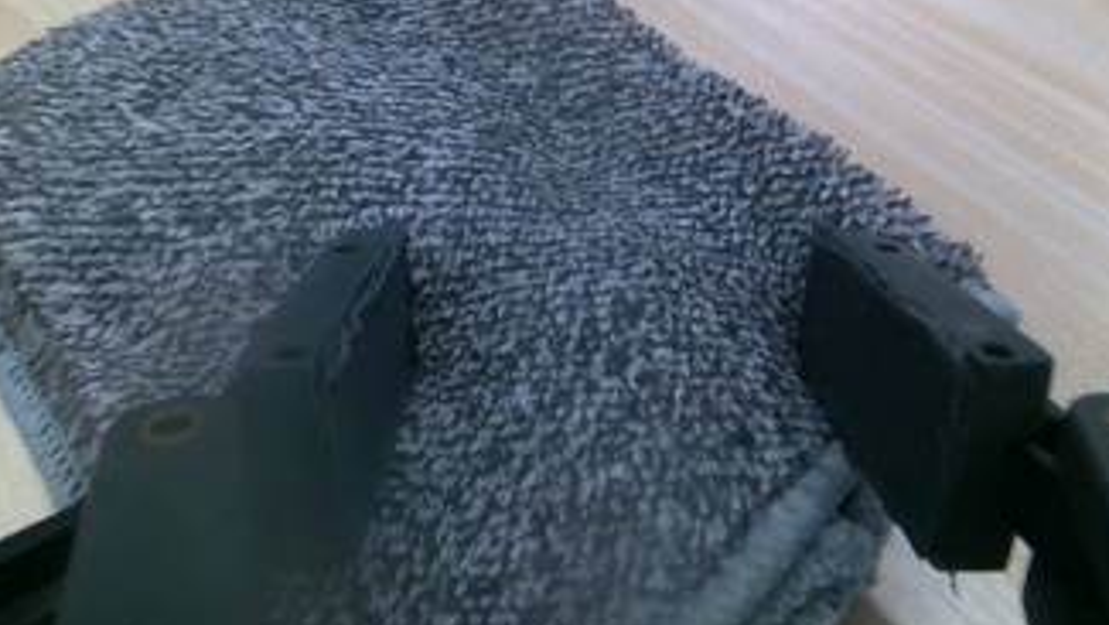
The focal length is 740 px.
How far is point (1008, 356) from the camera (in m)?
0.06
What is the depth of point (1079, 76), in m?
0.14
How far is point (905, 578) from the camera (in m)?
0.09
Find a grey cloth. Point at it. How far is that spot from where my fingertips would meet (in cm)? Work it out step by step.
Where the fingertips would meet: pixel (603, 278), depth ≈ 11.2 cm
Grey cloth: pixel (387, 73), depth ≈ 11.1 cm
Ahead = object depth − fingertip depth = 11.1 − 11.2 = -0.1 cm
Right of the fingertips ≈ -3.2 cm
Down from the fingertips ≈ -3.1 cm
Distance = √(ahead² + right² + down²) = √((-0.1)² + (-3.2)² + (-3.1)²) = 4.5 cm
